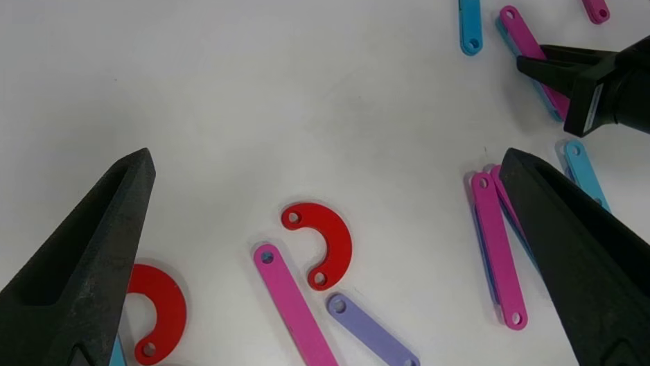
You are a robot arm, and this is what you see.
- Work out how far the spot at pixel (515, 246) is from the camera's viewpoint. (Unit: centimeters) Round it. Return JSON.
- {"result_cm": 39}
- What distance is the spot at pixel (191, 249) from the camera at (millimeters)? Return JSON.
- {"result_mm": 326}
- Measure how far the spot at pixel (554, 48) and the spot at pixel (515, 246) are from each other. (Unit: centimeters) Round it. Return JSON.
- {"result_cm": 19}
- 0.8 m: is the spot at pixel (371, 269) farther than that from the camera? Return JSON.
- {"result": false}
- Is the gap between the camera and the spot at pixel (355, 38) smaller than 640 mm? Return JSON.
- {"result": true}
